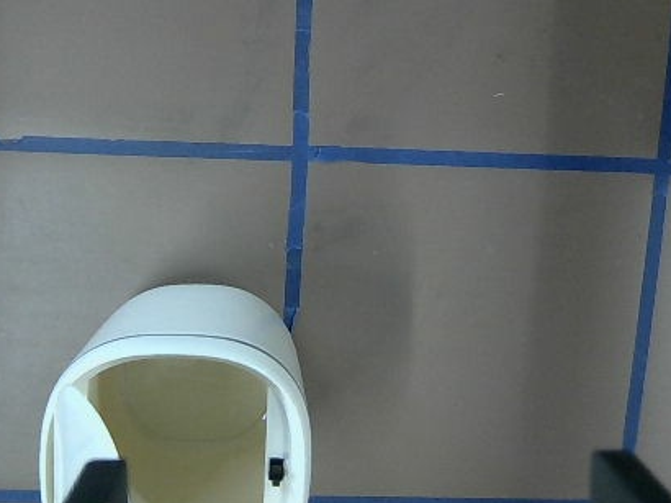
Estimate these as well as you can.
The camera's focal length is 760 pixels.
Which is the closer of the two, the spot at (279, 464) or the spot at (107, 313)? The spot at (279, 464)
what is distance of the spot at (18, 49) to the camera
Measure in cm. 44.3 centimetres
What's the depth to the spot at (594, 320)? Measure in cm. 51.3 centimetres
From this vantage point, how far off is the spot at (156, 61)? Measure in cm. 45.2 centimetres
How far does the spot at (156, 61) sit from the spot at (334, 143)? Measure in cm. 12.1 centimetres
